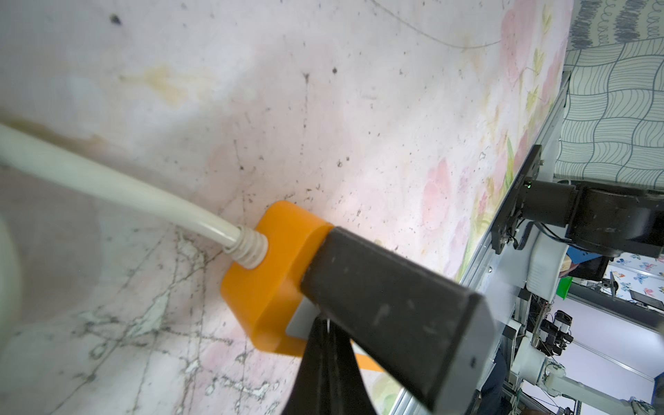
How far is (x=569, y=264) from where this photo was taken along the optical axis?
2.109 feet

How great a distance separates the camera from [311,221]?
8.8 cm

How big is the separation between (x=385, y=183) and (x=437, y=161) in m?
0.070

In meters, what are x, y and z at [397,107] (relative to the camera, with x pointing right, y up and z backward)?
(0.044, 0.055, -0.146)

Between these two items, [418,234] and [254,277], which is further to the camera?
[418,234]

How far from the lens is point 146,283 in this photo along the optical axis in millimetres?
80

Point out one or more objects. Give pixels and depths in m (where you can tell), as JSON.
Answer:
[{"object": "white cord", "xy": [107, 180]}, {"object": "dark adapter", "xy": [387, 305], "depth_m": 0.065}]

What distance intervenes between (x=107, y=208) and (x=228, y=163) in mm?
37

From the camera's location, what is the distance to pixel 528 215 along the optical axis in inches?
14.87

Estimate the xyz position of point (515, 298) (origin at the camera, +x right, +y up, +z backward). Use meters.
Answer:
(0.560, -0.268, -0.690)

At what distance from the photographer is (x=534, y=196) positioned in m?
0.368

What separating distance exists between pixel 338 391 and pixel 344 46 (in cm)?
12.5

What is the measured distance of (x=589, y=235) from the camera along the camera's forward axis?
0.322 m

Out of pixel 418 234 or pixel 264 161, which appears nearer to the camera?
pixel 264 161

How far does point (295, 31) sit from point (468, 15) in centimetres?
16.1

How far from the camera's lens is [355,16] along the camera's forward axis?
0.359ft

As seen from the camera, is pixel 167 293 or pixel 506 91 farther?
pixel 506 91

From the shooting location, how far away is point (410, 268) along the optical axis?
0.220 feet
